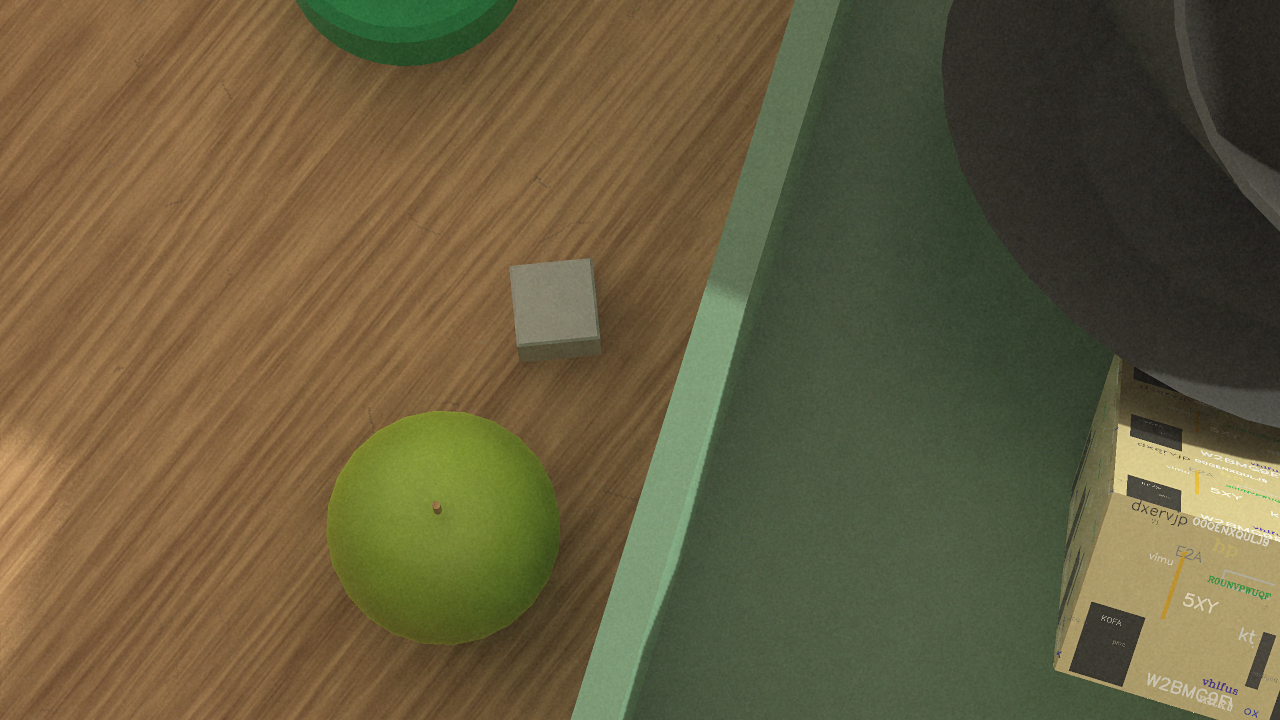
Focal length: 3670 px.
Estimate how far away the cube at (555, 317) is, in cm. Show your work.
Real size ≈ 3.2 cm
Edges: (550, 262), (560, 358)
Apparent size = √((560 - 550)² + (358 - 262)²) = 97 px
Distance = focal length · real size / apparent size = 3670 · 3.2 / 97 = 121.1 cm
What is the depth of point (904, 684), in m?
1.175
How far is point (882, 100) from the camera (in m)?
1.214
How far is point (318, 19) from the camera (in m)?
1.199
